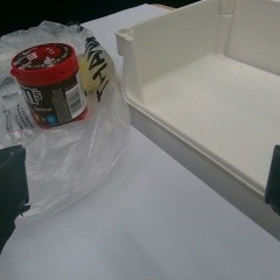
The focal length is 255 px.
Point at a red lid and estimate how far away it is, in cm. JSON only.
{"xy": [46, 64], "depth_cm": 23.6}
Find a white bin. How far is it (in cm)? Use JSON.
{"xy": [238, 110], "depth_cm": 28.1}
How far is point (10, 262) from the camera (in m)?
0.176
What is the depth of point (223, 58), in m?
0.369
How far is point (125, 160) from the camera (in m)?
0.241
